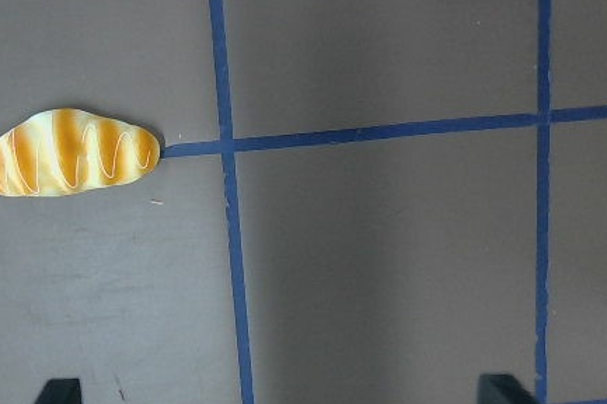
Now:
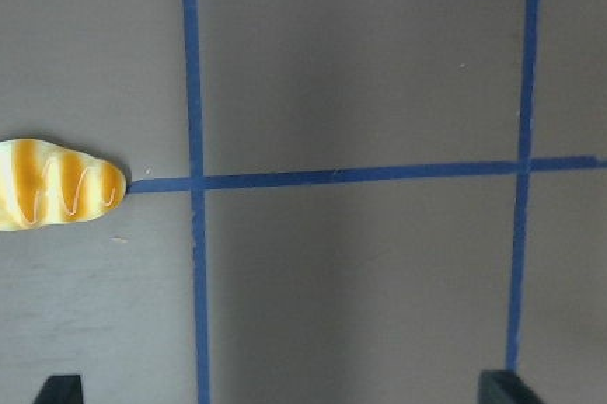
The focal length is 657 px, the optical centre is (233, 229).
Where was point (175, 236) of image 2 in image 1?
[209, 197]
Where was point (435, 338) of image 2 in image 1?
[462, 287]
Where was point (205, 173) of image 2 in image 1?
[234, 136]
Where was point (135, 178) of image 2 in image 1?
[168, 143]
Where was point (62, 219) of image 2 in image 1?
[102, 183]
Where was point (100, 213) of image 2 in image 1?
[137, 176]
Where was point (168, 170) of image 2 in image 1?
[200, 134]
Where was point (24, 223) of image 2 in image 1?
[67, 188]
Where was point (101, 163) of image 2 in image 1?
[136, 129]
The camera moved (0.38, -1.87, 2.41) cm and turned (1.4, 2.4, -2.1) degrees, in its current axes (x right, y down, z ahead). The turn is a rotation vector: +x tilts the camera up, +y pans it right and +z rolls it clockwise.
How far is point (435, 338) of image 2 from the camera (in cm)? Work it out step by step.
Same point in image 1: (462, 287)
Lens distortion: small
Without the rotation = (462, 287) rotated by (-1.4, -2.4, 2.1) degrees = (430, 310)
Shift in y = 310 - 338 = -28 px
Pixels from centre = 310 - 229 = 81 px
Depth = (focal length * move down - pixels from centre * move ahead) / shift = (657 * (-1.87) - 81 * 2.41) / (-28) = (-1228.59 - 195.21) / (-28) = -1423.8 / (-28) = 50.9 cm
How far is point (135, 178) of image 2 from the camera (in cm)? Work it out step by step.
Same point in image 1: (168, 143)
Lens distortion: small
Without the rotation = (168, 143) rotated by (-1.4, -2.4, 2.1) degrees = (143, 156)
Shift in y = 156 - 178 = -22 px
Pixels from centre = 156 - 229 = -73 px
Depth = (focal length * move down - pixels from centre * move ahead) / shift = (657 * (-1.87) - (-73) * 2.41) / (-22) = (-1228.59 - (-175.93)) / (-22) = -1052.66 / (-22) = 47.8 cm
